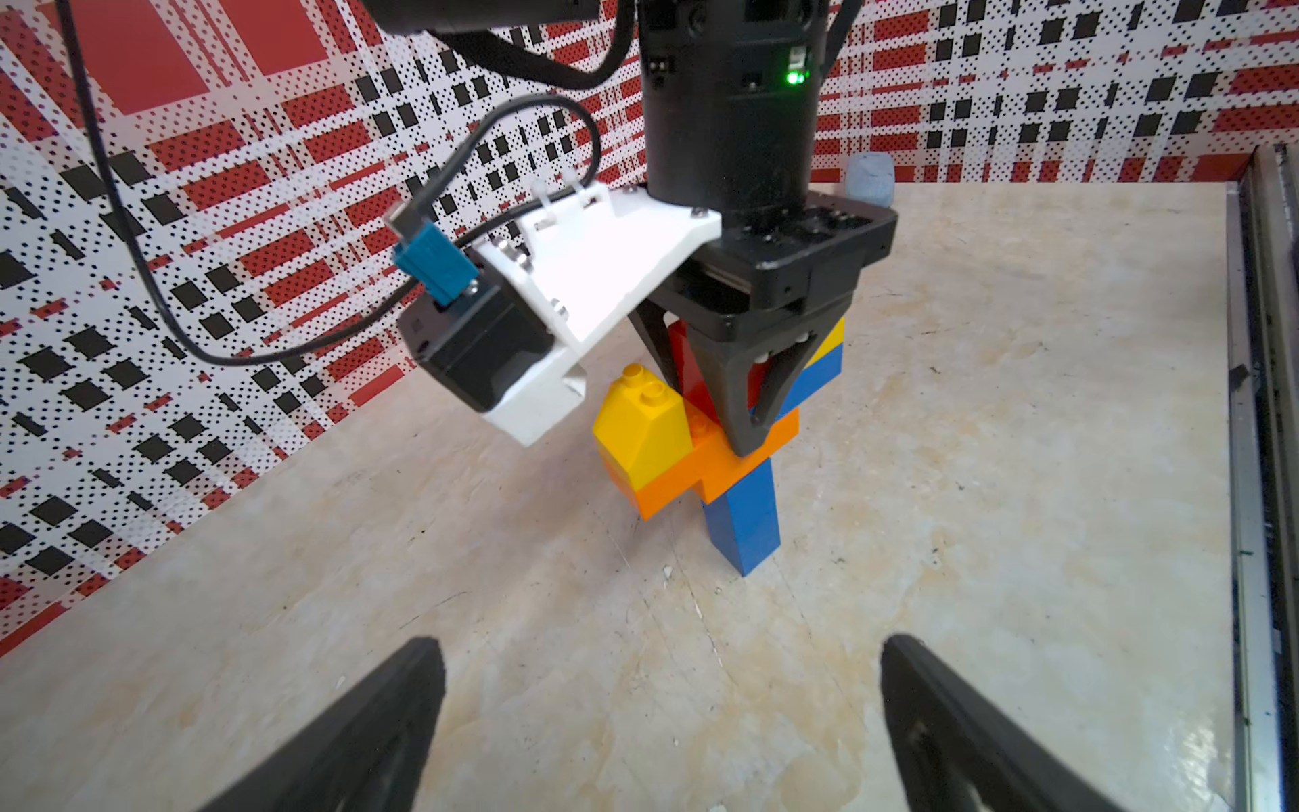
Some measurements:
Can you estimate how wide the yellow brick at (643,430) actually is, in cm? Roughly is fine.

4

